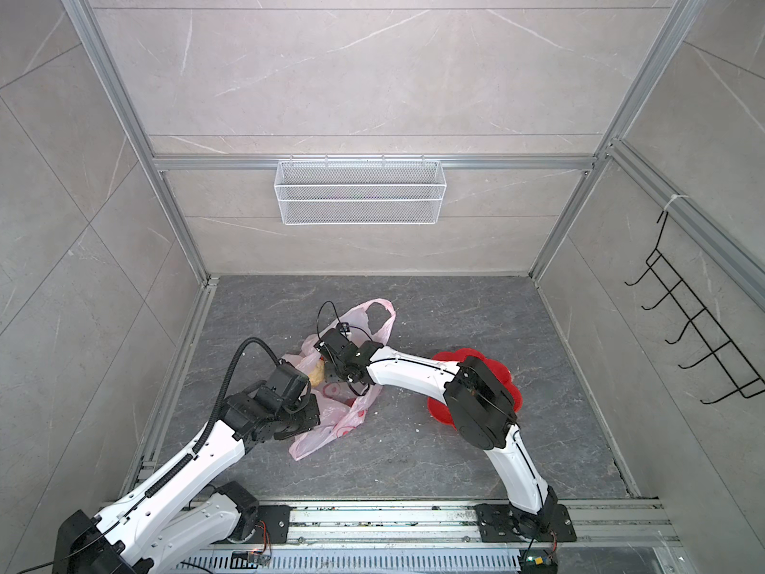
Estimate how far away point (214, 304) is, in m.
1.16
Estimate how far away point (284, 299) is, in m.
1.17
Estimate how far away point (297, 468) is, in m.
0.83
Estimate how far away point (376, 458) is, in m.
0.84
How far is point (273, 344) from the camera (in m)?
1.05
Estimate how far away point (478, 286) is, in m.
1.21
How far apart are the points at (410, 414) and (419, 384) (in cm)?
34.7
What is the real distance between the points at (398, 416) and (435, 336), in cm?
28.8
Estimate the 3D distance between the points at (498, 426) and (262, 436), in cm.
37.2
